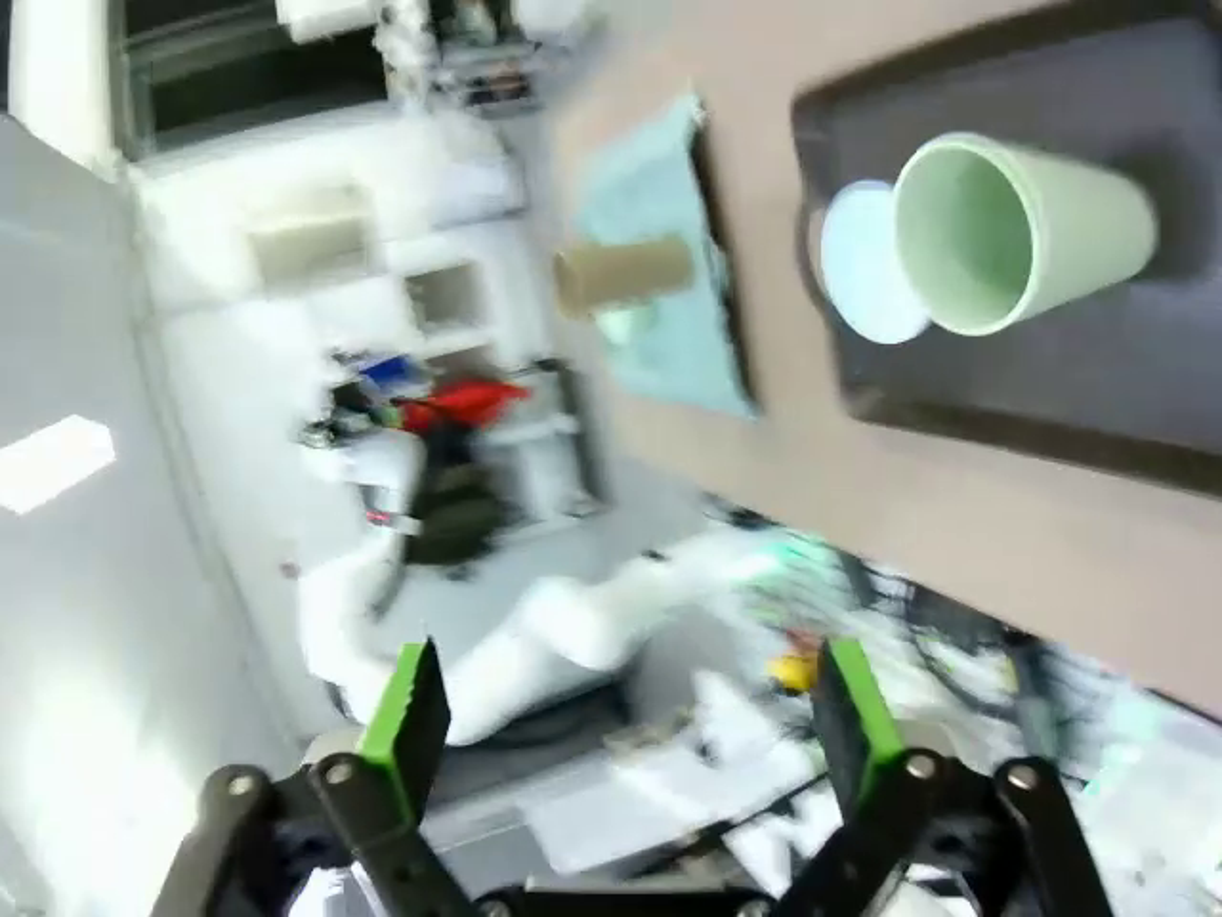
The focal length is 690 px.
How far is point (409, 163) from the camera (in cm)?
381.1
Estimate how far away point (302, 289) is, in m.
3.74
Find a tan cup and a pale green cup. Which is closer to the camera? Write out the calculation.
Tan cup: at (596, 276), depth: about 73.5 cm
Pale green cup: at (1012, 230), depth: about 31.5 cm
Compare the depths: 31.5 < 73.5
Answer: pale green cup
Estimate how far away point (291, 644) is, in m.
4.06
